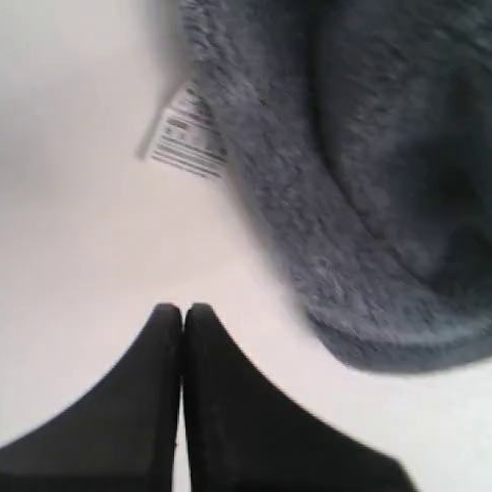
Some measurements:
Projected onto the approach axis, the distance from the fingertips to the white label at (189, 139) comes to 8.1cm.
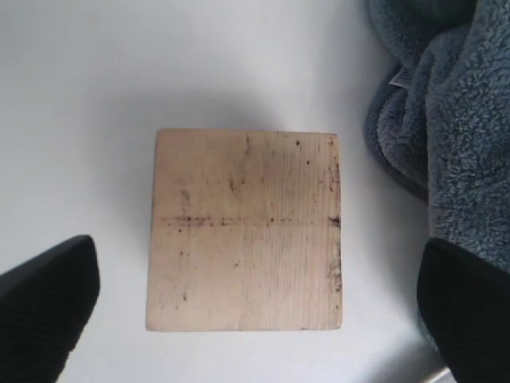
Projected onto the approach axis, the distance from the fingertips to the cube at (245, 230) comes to 3.9cm.
